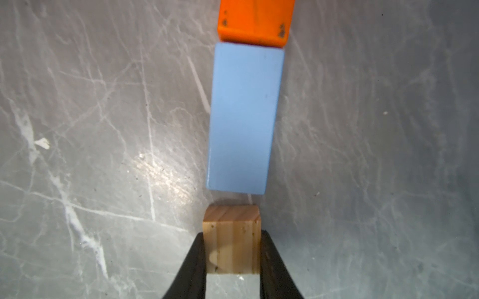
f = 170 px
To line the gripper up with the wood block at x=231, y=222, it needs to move 0.2 centimetres to the left.
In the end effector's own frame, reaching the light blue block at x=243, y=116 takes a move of 0.3 centimetres to the right, 6.6 centimetres up and 0.8 centimetres forward.
